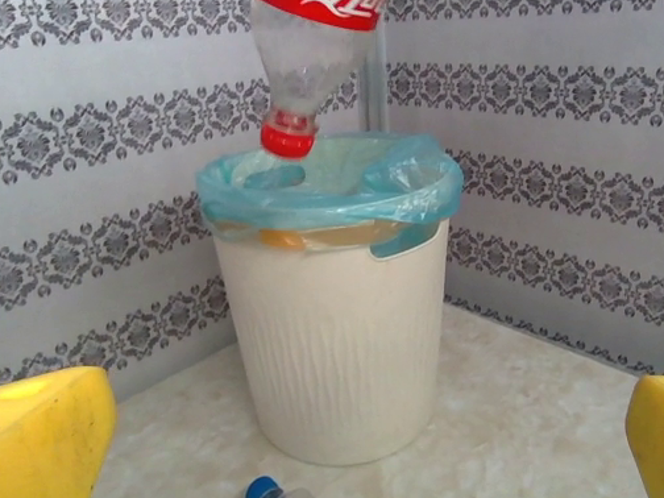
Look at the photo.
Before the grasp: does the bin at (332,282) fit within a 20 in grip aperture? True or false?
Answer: true
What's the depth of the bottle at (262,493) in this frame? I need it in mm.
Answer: 476 mm
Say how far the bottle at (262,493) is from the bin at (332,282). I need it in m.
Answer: 0.213 m
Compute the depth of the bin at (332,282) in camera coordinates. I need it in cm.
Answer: 44.6 cm
